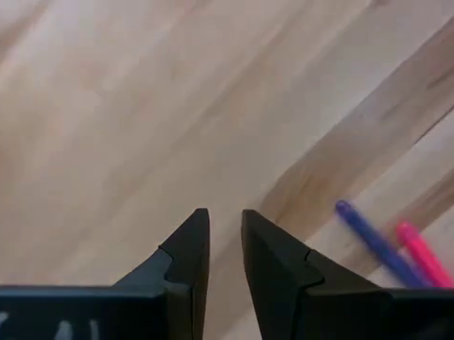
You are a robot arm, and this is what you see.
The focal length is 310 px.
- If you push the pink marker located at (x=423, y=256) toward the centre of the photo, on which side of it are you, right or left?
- Right.
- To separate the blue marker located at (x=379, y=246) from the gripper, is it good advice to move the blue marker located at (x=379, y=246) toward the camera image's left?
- No.
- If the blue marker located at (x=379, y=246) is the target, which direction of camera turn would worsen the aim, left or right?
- Left.
